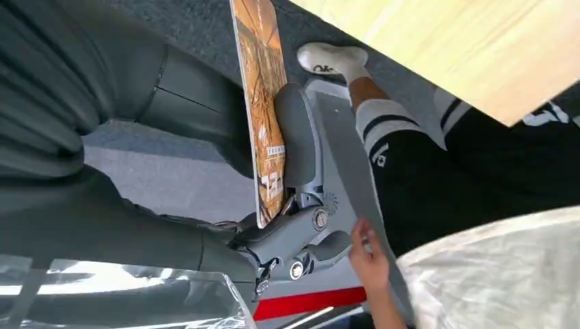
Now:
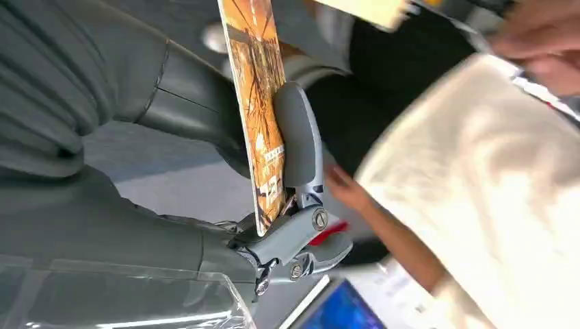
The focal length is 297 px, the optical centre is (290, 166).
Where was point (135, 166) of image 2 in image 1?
[192, 148]
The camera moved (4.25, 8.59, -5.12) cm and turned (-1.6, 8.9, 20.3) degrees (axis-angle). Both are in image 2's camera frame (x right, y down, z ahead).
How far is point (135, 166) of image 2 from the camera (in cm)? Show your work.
In image 1: (192, 148)
Lens distortion: small
Corrected for the turn = (192, 148) rotated by (1.6, -8.9, -20.3) degrees = (137, 184)
Shift in y = 184 − 166 = 18 px
Pixels from centre = 184 − 166 = 18 px
Depth = (focal length × move down − pixels from centre × move ahead) / shift = (297 × 8.59 − 18 × (-5.12)) / 18 = (2551.23 − (-92.16)) / 18 = 2643.39 / 18 = 146.9 cm
